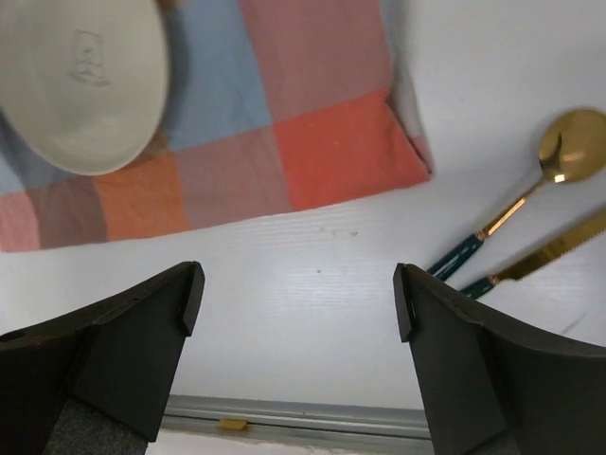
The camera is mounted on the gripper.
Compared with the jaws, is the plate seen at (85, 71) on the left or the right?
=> Left.
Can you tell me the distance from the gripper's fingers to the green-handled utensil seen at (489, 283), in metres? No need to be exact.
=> About 0.18 m.
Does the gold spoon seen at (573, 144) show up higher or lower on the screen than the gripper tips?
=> Higher.
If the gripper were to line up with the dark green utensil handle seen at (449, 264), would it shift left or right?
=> Right.
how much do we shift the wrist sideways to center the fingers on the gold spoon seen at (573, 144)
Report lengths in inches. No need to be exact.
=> 7 in to the right.
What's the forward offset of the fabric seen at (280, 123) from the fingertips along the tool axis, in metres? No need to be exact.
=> About 0.16 m.
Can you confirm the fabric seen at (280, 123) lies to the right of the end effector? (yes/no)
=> No.
